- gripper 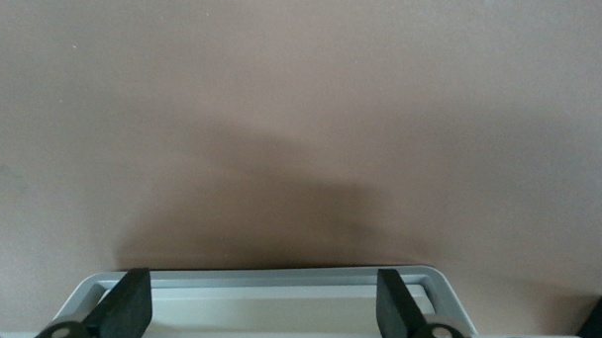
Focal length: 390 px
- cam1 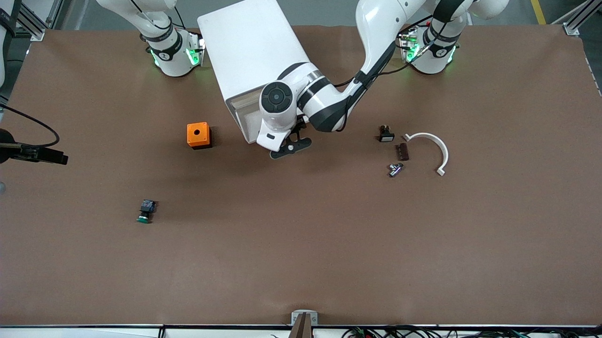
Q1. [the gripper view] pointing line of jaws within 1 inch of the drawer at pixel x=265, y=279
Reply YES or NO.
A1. NO

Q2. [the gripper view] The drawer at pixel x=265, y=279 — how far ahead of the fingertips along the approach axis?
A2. Around 5.1 inches

